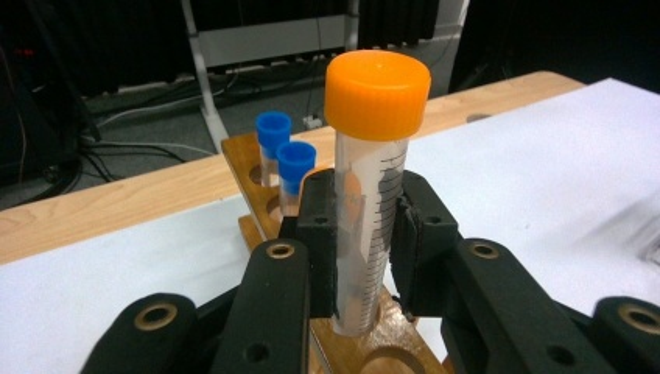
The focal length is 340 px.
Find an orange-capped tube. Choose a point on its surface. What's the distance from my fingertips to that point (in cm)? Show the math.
Where the fingertips would meet: pixel (358, 210), depth ≈ 11.4 cm
Orange-capped tube: pixel (377, 80), depth ≈ 6.1 cm
Ahead = object depth - fingertip depth = 6.1 - 11.4 = -5.3 cm
Right of the fingertips ≈ -0.1 cm
Down from the fingertips ≈ -2.7 cm
Straight-line distance = sqrt(ahead^2 + right^2 + down^2) = sqrt((-5.3)^2 + (-0.1)^2 + (-2.7)^2) = 5.9 cm
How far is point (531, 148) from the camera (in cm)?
36.8
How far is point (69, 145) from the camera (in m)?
1.245
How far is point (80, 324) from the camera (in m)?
0.208
